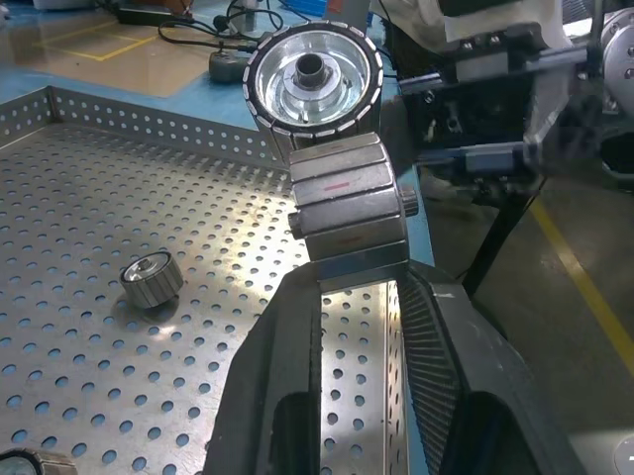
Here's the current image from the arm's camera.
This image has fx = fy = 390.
Is a rightward sweep from the image centre the one that risks meeting the ridged silver cylinder at pixel x=151, y=287?
A: no
B: yes
A
Which of the ribbed metal roller or the ridged silver cylinder at pixel x=151, y=287 could be slid left, as the camera sees it, without getting any closer to the other?
A: the ridged silver cylinder
B: the ribbed metal roller
A
If they were matching objects, which would take up fewer pixels in this wrist-camera shot, the ribbed metal roller or the ridged silver cylinder at pixel x=151, y=287?
A: the ridged silver cylinder
B: the ribbed metal roller
A
If a radar at the camera scanned the scene, which of the ribbed metal roller or the ridged silver cylinder at pixel x=151, y=287 would give the longer echo delay?
A: the ribbed metal roller
B: the ridged silver cylinder
B
